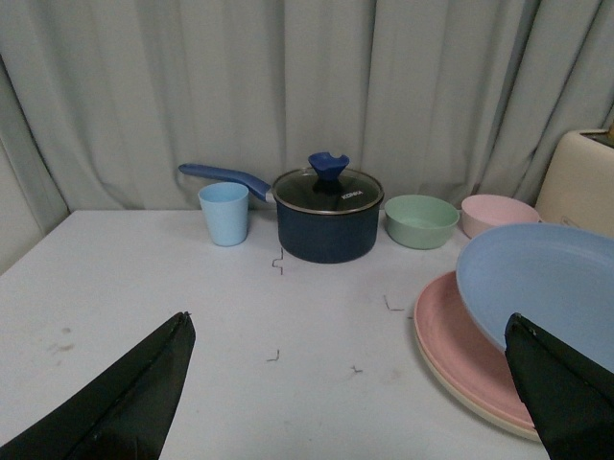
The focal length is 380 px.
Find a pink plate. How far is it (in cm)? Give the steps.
Pixel: (467, 364)
Edge pixels: (424, 289), (506, 429)
Size in pixels = √((506 - 424)² + (429 - 289)²) = 162 px
Physical size ≈ 17.1 cm
Distance from the camera = focal length × physical size / size in pixels = 380 × 17.1 / 162 = 40.1 cm
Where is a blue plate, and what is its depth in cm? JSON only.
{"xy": [547, 272], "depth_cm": 42.4}
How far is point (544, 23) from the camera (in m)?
0.526
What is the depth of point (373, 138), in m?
0.625
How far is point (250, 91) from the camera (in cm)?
59.3
